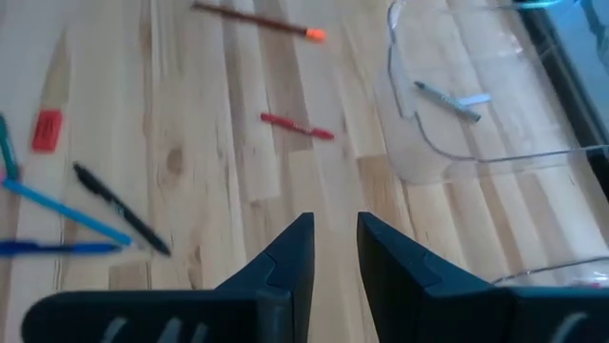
Question: If fog creeps into the image from the top edge, which of the dark blue pen at pixel x=13, y=248 or the blue pencil at pixel x=11, y=185 is swallowed first?
Answer: the blue pencil

Question: Would a small pan to the left move the dark blue pen at pixel x=13, y=248 closer to the edge of the picture?
Answer: no

Question: If you read the image row by row starting at the bottom edge, which of the black pen at pixel x=89, y=181 or the dark blue pen at pixel x=13, y=248 comes up first?
Answer: the dark blue pen

